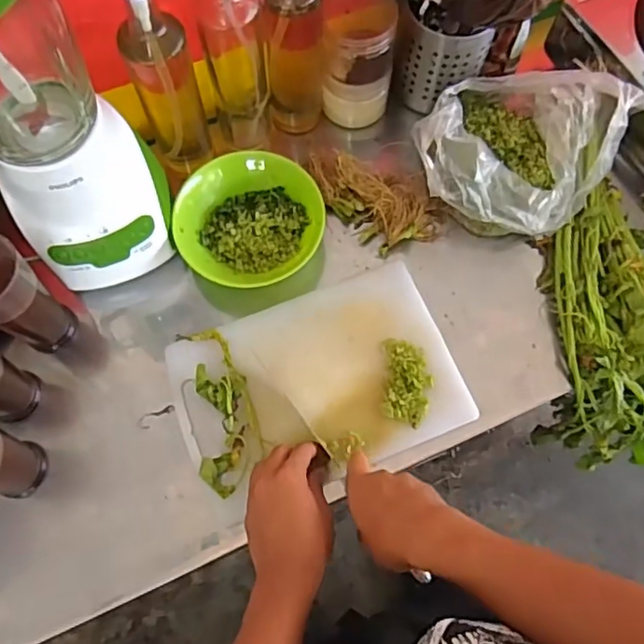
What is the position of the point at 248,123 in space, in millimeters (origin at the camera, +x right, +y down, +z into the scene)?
(-93, -252, 737)

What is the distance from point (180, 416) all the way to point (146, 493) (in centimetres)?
8.6

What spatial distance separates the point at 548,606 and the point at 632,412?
13.00 inches

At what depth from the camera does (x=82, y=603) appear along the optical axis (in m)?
0.614

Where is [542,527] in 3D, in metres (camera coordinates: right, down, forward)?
(0.506, 0.470, 1.368)

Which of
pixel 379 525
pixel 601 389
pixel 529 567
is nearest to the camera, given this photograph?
pixel 529 567

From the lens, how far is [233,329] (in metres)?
0.674

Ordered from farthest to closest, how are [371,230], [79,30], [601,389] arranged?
[371,230] > [601,389] > [79,30]

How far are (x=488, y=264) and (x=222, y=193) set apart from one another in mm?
333

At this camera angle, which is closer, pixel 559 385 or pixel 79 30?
pixel 79 30

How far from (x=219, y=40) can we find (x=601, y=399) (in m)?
0.565

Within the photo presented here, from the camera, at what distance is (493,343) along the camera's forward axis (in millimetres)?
679

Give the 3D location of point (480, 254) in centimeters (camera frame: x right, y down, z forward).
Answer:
(19.5, -8.4, 72.3)

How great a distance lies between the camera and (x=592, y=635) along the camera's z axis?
0.396 metres

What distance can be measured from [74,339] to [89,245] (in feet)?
0.414

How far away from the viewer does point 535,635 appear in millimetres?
417

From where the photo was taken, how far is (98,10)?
57.4cm

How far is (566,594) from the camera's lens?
1.350 ft

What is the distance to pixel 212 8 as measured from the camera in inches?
22.25

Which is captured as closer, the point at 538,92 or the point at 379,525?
the point at 379,525

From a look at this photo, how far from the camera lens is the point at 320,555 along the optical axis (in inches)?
20.61

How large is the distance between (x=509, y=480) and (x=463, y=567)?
101.5cm

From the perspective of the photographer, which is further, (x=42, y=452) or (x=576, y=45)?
(x=576, y=45)
